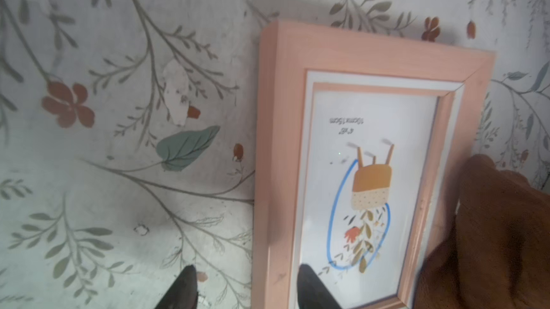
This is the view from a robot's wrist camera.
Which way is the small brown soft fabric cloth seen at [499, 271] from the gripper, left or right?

Right.

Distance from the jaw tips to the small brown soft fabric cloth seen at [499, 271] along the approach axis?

1.5 cm.

